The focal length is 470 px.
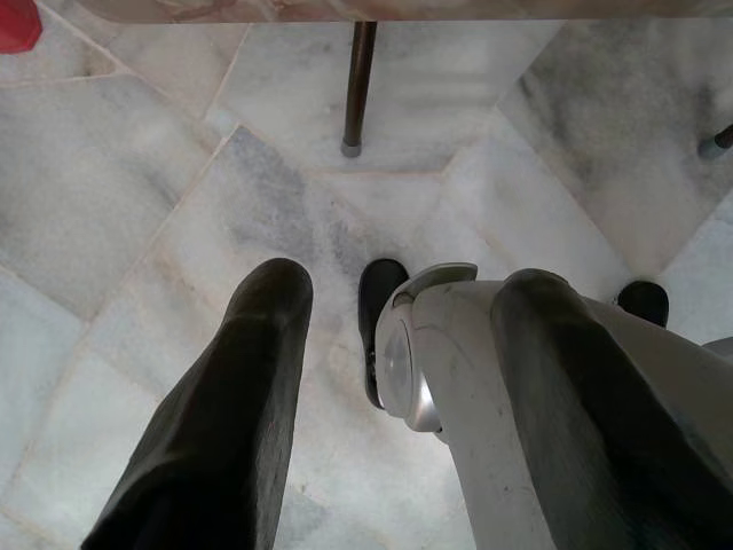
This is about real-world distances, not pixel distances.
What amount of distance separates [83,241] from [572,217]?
25.66 inches

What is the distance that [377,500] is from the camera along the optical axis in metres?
0.634

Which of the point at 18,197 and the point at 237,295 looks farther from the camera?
the point at 18,197

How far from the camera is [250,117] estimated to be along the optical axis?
599 millimetres

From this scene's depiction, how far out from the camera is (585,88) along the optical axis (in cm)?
60.6

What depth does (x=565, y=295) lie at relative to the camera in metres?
0.089

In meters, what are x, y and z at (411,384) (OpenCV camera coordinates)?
(0.028, 0.071, 0.298)

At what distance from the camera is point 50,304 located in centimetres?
61.3

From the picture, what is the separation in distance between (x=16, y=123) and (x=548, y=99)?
0.697m

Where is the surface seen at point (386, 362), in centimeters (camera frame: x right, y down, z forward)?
(1.4, 7.2, 37.7)

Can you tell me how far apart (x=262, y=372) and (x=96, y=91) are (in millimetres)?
679

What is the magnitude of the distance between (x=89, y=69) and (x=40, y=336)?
35.9cm

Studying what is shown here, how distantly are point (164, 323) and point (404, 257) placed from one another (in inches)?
13.11

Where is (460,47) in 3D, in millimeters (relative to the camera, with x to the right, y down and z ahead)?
(120, -295, 599)

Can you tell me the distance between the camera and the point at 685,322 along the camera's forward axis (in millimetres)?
625

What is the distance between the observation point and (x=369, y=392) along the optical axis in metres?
0.621

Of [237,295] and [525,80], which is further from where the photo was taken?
[525,80]

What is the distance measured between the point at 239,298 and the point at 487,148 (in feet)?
1.896

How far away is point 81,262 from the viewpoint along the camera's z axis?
610 mm

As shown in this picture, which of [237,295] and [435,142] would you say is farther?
[435,142]

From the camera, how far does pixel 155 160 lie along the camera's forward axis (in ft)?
1.977
